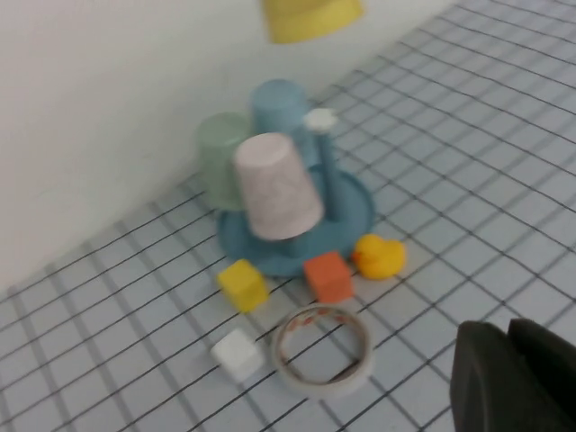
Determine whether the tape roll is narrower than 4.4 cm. no
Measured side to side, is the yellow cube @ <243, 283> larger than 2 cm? yes
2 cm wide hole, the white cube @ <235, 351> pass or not no
